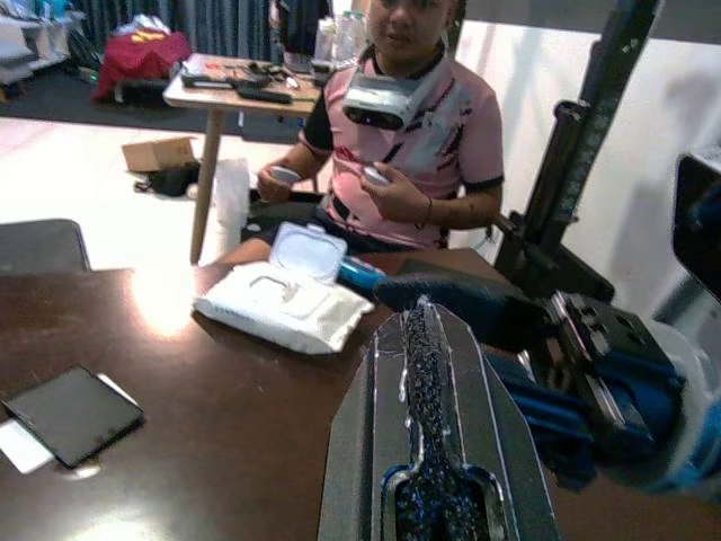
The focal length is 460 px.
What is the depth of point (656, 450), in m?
0.154
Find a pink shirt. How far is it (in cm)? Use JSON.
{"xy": [448, 149], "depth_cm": 93.1}
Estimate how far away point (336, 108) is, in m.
0.973
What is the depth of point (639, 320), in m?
0.176
